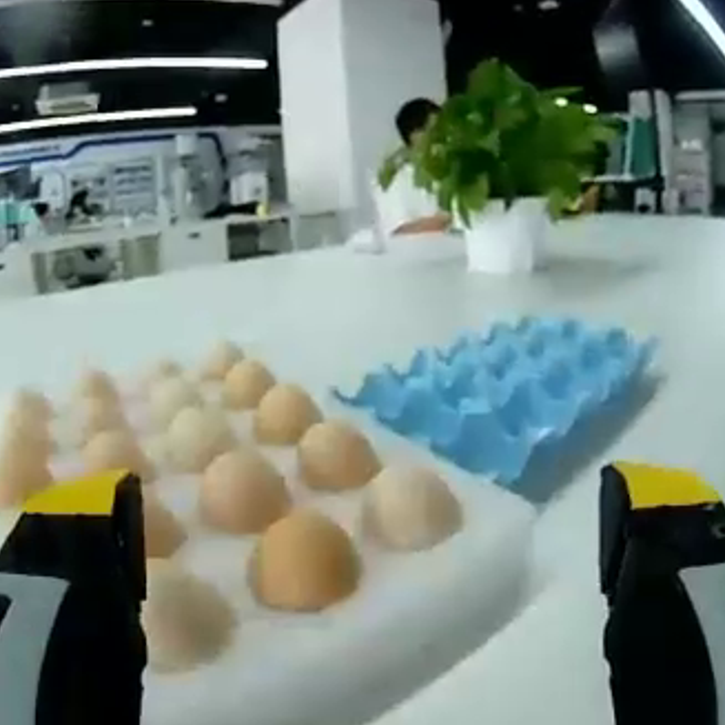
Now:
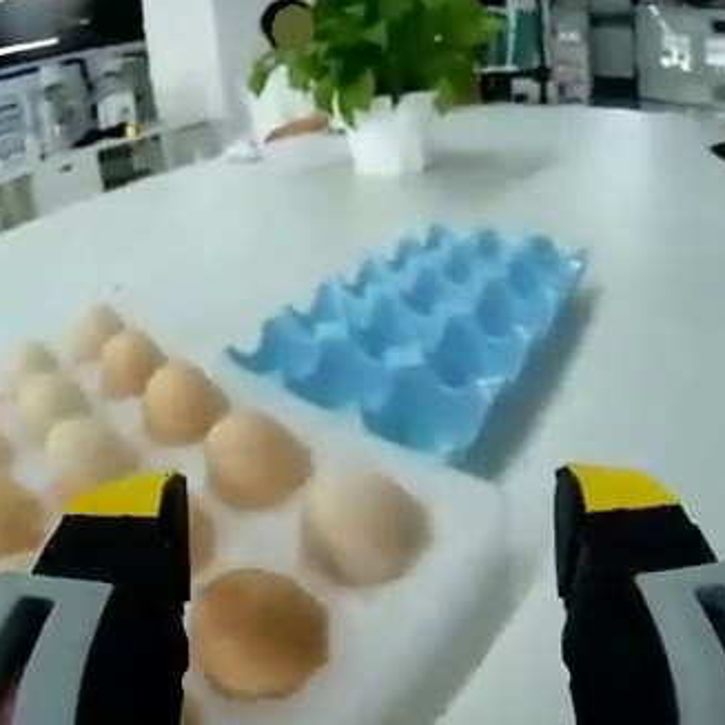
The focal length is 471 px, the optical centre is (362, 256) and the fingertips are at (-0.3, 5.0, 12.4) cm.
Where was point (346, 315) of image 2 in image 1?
[434, 375]
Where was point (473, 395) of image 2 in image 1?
[524, 441]
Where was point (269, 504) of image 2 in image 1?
[343, 489]
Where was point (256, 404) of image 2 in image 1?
[347, 426]
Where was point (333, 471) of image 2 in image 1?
[397, 475]
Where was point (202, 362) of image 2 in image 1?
[308, 389]
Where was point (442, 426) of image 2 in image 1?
[496, 463]
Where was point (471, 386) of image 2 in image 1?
[525, 434]
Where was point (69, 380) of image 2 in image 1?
[195, 390]
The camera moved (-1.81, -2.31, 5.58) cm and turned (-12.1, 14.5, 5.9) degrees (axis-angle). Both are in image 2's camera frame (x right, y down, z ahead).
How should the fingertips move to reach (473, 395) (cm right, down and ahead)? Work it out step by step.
Match in image 1: (524, 441)
Lens distortion: too large to triangulate
Estimated depth ≈ 20.0 cm
Right of the camera ≈ 5.0 cm
Down from the camera ≈ 6.2 cm
Offset = (right, down, depth) - fingertips = (5.0, 6.2, 20.0) - (-0.3, 5.0, 12.4) = (5.3, 1.2, 7.6) cm
Between the fingers? no
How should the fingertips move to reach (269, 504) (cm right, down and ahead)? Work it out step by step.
Match in image 1: (343, 489)
Lens distortion: noticeable, but triangulation still works here
With the camera's turn undone = (343, 489) rotated by (12.1, -14.5, -5.9) degrees = (244, 388)
Shift in y = 388 - 504 = -116 px
Pixels from centre = 388 - 256 = 132 px
Depth = (focal length × move down - pixels from centre × move ahead) / shift = (471 × (-2.31) - 132 × 5.58) / (-116) = (-1088.01 - 736.56) / (-116) = -1824.57 / (-116) = 15.7 cm
Right of the camera ≈ -3.5 cm
Down from the camera ≈ 9.3 cm
Offset = (right, down, depth) - fingertips = (-3.5, 9.3, 15.7) - (-0.3, 5.0, 12.4) = (-3.2, 4.3, 3.3) cm
Between the fingers? no
